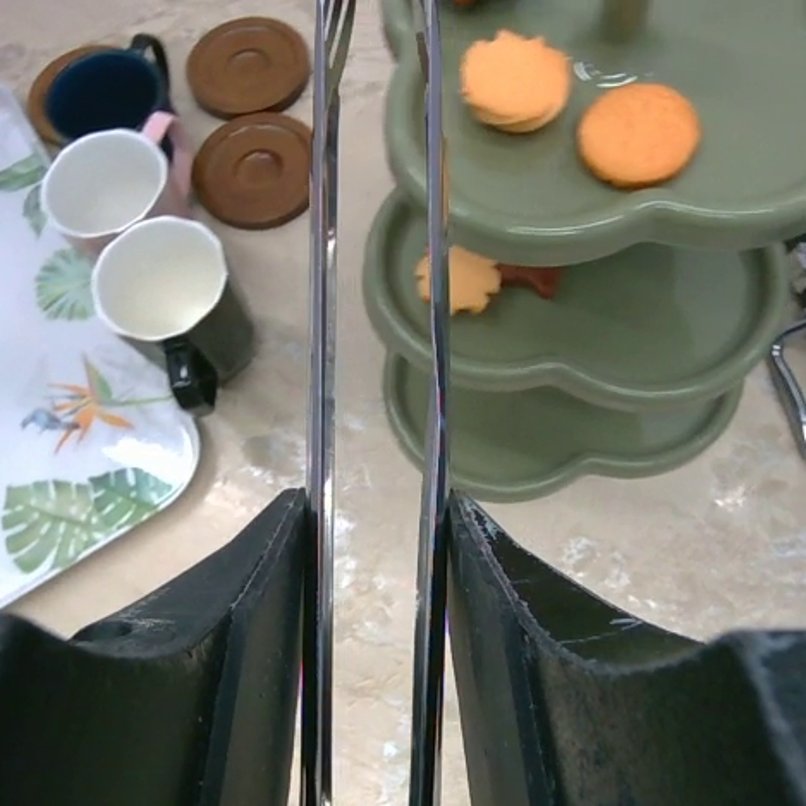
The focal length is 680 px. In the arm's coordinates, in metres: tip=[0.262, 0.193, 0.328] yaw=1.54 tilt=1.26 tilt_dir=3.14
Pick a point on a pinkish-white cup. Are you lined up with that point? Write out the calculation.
Pinkish-white cup: pixel (112, 181)
Where the gripper would land if lowered vertically: (423, 629)
Gap right in the image ≈ -0.202 m
Gap up in the image ≈ 0.282 m
Image right, in the arm's axes = (cos(yaw), sin(yaw)) = (cos(1.54), sin(1.54)) = (0.031, 1.000)
Image up, in the arm's axes = (-sin(yaw), cos(yaw)) = (-1.000, 0.031)
Move = gap right * image right + gap up * image up = -0.202 * (0.031, 1.000) + 0.282 * (-1.000, 0.031) = (-0.288, -0.193) m
Goal = tip + move = (0.262, 0.193) + (-0.288, -0.193) = (-0.026, 0.000) m
Distance to move = sqrt((-0.288)^2 + (-0.193)^2) = 0.347 m
Lined up (within 0.02 m)? 0.347 >= 0.02, so no
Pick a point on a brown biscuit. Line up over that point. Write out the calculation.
Brown biscuit: pixel (638, 133)
Where the gripper would land if lowered vertically: (423, 629)
Gap right in the image ≈ 0.088 m
Gap up in the image ≈ 0.146 m
Image right, in the arm's axes = (cos(yaw), sin(yaw)) = (cos(1.54), sin(1.54)) = (0.031, 1.000)
Image up, in the arm's axes = (-sin(yaw), cos(yaw)) = (-1.000, 0.031)
Move = gap right * image right + gap up * image up = 0.088 * (0.031, 1.000) + 0.146 * (-1.000, 0.031) = (-0.143, 0.093) m
Goal = tip + move = (0.262, 0.193) + (-0.143, 0.093) = (0.119, 0.286) m
Distance to move = sqrt((-0.143)^2 + 0.093^2) = 0.171 m
Lined up to begin with (within 0.02 m)? 0.171 >= 0.02, so no
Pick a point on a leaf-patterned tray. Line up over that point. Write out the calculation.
Leaf-patterned tray: pixel (50, 439)
Where the gripper would land if lowered vertically: (423, 629)
Gap right in the image ≈ -0.268 m
Gap up in the image ≈ 0.132 m
Image right, in the arm's axes = (cos(yaw), sin(yaw)) = (cos(1.54), sin(1.54)) = (0.031, 1.000)
Image up, in the arm's axes = (-sin(yaw), cos(yaw)) = (-1.000, 0.031)
Move = gap right * image right + gap up * image up = -0.268 * (0.031, 1.000) + 0.132 * (-1.000, 0.031) = (-0.140, -0.264) m
Goal = tip + move = (0.262, 0.193) + (-0.140, -0.264) = (0.122, -0.071) m
Distance to move = sqrt((-0.140)^2 + (-0.264)^2) = 0.299 m
Lined up to begin with (within 0.02 m)? 0.299 >= 0.02, so no
